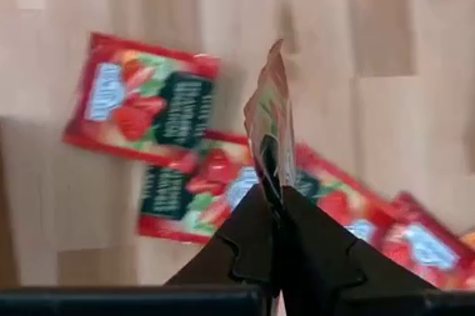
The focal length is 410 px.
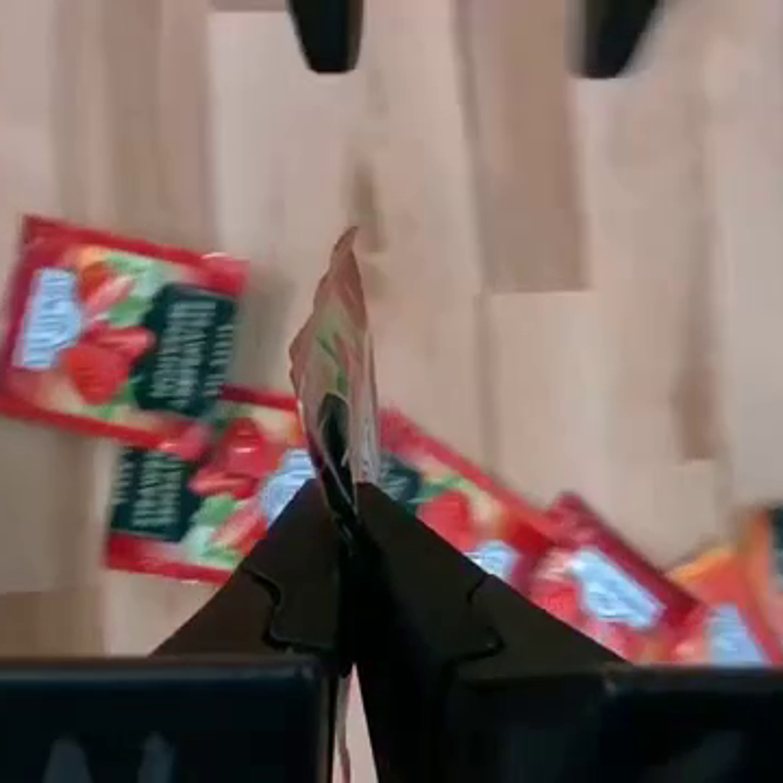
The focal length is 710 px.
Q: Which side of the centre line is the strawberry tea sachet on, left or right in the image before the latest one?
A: Left.
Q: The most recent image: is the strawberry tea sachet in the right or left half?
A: Left.
